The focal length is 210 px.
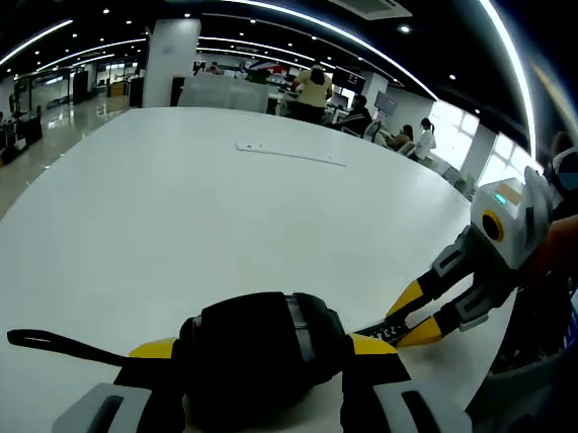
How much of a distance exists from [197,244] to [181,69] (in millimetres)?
5777

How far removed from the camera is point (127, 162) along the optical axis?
0.984 ft

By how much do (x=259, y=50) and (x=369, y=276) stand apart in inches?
284.16

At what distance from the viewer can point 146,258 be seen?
169mm

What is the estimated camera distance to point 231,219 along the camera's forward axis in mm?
252

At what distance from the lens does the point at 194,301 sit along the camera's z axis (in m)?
0.153

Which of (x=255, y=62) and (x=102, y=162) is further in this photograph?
(x=255, y=62)

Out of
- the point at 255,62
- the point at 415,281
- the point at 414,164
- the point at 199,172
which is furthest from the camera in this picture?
the point at 255,62

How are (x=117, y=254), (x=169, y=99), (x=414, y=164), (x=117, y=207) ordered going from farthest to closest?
(x=169, y=99), (x=414, y=164), (x=117, y=207), (x=117, y=254)

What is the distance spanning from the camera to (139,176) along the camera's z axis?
0.901ft

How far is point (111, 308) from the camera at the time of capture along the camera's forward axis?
0.118m

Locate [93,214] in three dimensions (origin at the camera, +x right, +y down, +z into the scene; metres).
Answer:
(-0.239, -0.008, 0.184)

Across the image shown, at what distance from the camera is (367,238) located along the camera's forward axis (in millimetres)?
307

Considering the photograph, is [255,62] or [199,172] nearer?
[199,172]

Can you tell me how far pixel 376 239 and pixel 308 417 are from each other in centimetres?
26.4

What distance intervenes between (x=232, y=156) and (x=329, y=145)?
0.442 meters

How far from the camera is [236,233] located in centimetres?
23.6

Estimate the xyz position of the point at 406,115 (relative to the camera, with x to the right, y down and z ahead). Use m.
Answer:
(3.687, -3.187, 5.468)

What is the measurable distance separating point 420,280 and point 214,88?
1.174 metres

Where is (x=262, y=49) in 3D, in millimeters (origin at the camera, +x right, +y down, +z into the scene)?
(-666, -5172, 5096)

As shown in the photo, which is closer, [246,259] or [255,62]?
[246,259]

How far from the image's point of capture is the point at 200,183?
300 mm

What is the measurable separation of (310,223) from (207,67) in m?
6.730
